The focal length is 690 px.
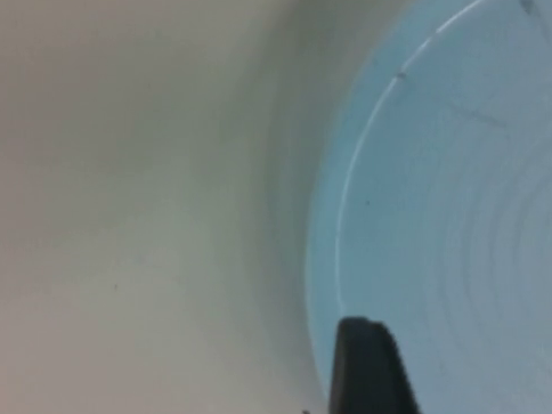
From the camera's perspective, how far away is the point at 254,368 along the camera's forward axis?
0.16 metres

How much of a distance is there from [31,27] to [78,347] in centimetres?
6.9

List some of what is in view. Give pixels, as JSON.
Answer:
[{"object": "plate", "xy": [472, 181]}]

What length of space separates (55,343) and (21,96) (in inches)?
2.10

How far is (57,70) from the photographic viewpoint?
0.475ft

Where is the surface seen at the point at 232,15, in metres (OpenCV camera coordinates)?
(-0.010, -0.042, 0.152)

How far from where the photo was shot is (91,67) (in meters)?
0.15

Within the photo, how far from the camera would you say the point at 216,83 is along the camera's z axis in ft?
0.50

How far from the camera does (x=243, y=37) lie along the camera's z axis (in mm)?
153

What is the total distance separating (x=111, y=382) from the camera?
0.490ft

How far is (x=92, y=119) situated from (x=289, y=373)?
72mm

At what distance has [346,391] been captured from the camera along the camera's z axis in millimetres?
86

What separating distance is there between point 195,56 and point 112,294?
2.18 inches

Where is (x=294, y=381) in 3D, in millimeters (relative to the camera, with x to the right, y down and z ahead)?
(4, 40, 159)

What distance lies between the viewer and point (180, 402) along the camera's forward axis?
15.3 centimetres
